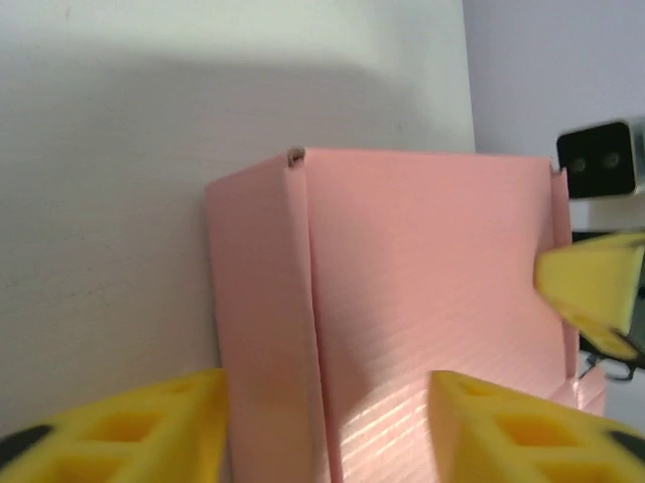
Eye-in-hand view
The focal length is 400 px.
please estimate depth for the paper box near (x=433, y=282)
Approximately 110 mm
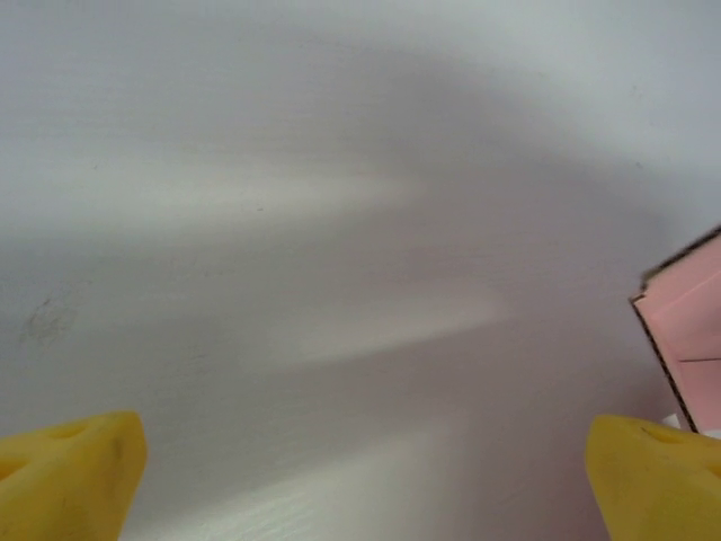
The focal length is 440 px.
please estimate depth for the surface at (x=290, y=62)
Approximately 186 mm
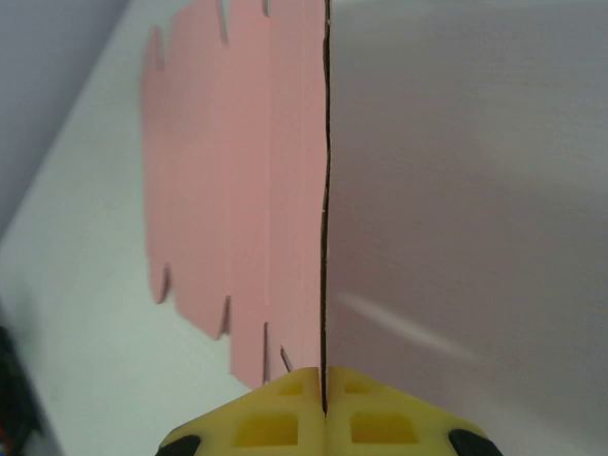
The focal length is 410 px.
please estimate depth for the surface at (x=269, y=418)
Approximately 72 mm
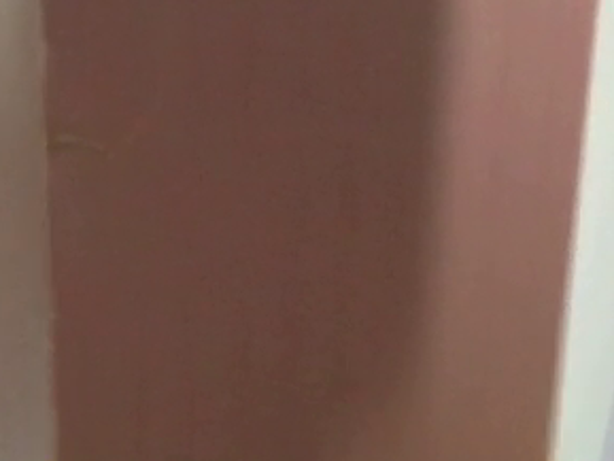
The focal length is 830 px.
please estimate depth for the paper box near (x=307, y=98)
Approximately 58 mm
